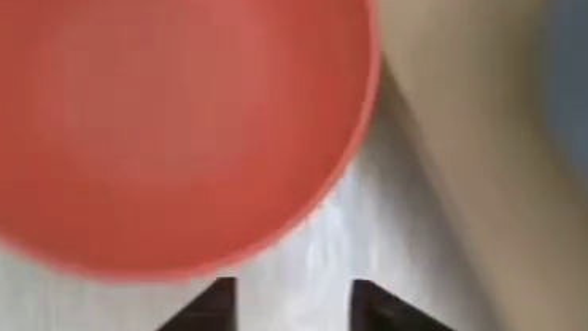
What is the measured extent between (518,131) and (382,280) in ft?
0.30

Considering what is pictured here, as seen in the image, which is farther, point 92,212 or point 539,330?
point 539,330

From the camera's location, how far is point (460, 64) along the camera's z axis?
0.706ft

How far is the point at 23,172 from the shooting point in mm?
171

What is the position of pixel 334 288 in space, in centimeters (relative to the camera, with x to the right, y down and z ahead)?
(1.9, 5.9, 24.5)

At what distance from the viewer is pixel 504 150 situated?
0.714 ft

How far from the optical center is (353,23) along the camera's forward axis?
184mm

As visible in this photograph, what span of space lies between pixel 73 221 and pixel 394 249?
0.15 metres

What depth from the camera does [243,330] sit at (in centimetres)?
23.4

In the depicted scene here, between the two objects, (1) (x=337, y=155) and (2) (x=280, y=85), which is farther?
(2) (x=280, y=85)

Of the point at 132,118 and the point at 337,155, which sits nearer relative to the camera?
the point at 337,155

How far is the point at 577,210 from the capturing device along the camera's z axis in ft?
0.74

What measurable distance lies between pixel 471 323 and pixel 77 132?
207 mm

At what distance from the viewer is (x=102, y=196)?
187 millimetres

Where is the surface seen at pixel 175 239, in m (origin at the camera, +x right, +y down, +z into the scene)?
(-0.040, 0.025, 0.168)

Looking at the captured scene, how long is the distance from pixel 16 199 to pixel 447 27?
17.3 cm

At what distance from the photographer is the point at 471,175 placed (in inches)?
8.38

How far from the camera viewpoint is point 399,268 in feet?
0.83

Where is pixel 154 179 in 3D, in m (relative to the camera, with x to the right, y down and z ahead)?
(-0.057, 0.006, 0.205)

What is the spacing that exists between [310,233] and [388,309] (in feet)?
0.51

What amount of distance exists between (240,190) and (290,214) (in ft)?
0.11
